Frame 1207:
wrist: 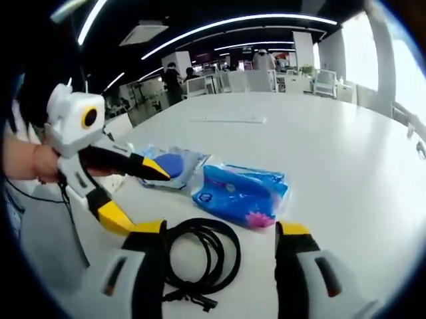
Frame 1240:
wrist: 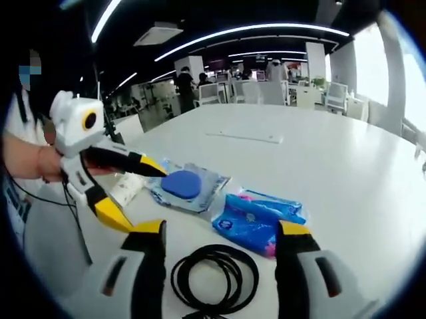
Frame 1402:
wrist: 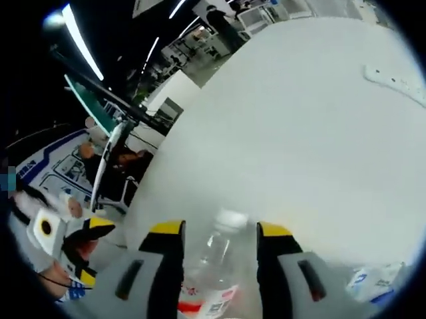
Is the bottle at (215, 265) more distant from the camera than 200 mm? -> Nope.
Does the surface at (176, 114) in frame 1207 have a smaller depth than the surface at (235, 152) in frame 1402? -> Nope.
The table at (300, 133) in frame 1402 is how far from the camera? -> 140 mm.
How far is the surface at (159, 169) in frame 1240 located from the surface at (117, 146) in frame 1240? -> 83 mm.
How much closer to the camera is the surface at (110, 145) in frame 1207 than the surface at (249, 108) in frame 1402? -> 59 mm.
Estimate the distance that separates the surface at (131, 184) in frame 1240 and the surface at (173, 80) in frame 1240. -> 6155 mm.
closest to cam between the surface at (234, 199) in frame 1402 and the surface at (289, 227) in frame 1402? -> The surface at (289, 227) in frame 1402.
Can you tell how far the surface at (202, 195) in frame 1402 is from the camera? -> 196 mm.
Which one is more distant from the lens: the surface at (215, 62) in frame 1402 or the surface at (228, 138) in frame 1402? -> The surface at (215, 62) in frame 1402.
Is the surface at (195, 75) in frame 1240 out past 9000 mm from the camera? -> Nope.
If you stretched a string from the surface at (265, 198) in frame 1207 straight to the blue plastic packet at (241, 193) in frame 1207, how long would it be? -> 38 mm.
